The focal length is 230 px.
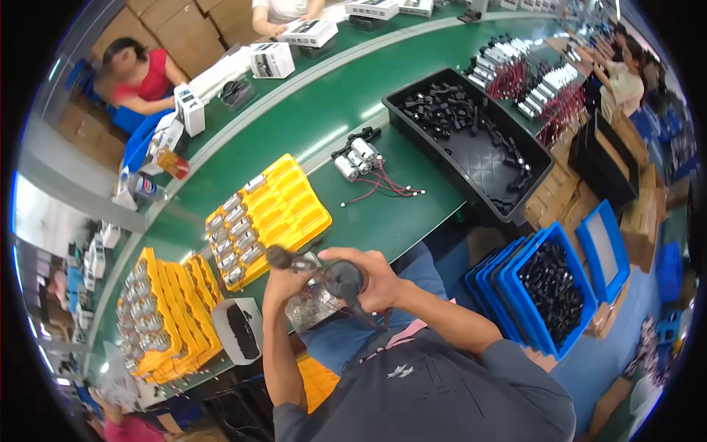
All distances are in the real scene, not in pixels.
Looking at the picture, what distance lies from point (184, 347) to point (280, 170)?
19.33 inches

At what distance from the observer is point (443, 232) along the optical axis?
128.6 centimetres

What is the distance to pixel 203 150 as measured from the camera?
64.4 centimetres

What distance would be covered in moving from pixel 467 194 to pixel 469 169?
43.42 inches

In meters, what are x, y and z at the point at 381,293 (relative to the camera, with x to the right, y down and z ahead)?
(0.025, 0.091, 0.273)

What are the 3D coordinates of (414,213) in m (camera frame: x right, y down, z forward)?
(0.122, -0.016, 0.511)

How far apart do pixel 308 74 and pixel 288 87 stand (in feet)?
0.286

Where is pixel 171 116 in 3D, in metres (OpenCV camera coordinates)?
(-0.763, -0.420, 0.592)

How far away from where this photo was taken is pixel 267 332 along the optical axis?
33.8cm

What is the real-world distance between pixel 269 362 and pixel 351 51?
38.54 inches

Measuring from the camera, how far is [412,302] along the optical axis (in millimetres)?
302

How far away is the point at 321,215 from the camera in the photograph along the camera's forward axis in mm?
503

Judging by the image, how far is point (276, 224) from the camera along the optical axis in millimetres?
522

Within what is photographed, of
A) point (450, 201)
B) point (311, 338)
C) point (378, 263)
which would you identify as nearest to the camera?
point (378, 263)

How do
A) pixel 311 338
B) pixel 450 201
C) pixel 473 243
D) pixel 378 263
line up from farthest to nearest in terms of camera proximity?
1. pixel 473 243
2. pixel 311 338
3. pixel 450 201
4. pixel 378 263

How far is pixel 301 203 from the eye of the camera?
525 mm

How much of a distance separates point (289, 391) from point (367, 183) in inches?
18.94

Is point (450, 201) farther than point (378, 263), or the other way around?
point (450, 201)

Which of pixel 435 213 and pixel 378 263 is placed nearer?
pixel 378 263

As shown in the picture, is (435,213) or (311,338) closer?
(435,213)

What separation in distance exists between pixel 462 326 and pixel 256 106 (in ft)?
2.850

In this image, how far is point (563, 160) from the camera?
2.363ft

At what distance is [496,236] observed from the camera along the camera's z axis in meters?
1.050
